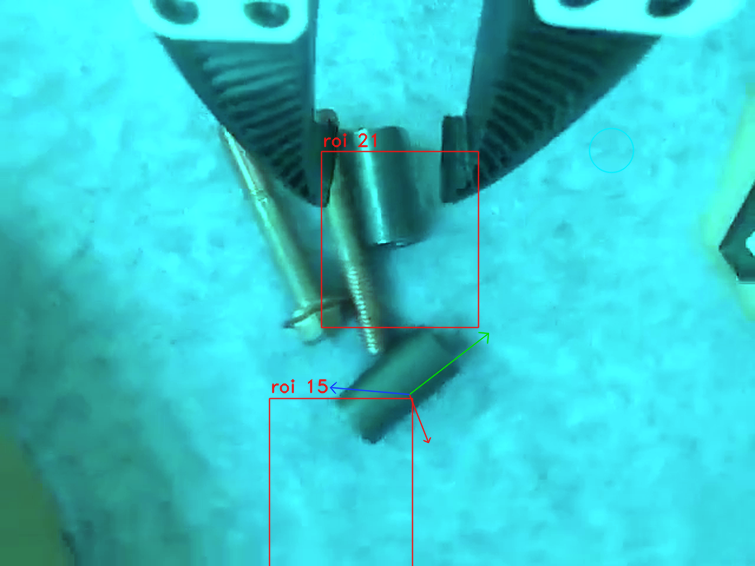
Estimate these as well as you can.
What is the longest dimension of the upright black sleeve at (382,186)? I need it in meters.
0.036 m

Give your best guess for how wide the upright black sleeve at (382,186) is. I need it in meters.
0.020 m

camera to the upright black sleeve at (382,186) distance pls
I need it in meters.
0.158 m

